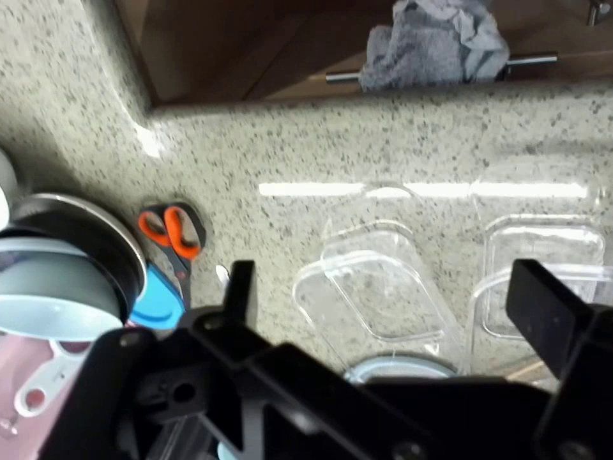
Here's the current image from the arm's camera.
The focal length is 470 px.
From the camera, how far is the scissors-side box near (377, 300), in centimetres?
Estimated at 51.3 centimetres.
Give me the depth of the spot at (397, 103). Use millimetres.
Roughly 376 millimetres from the viewpoint.
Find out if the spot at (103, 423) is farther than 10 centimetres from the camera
nope
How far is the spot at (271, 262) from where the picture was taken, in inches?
The depth is 20.4 inches.
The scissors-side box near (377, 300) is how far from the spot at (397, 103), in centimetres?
Estimated: 22.5 centimetres.
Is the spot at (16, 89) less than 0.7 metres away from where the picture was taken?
yep
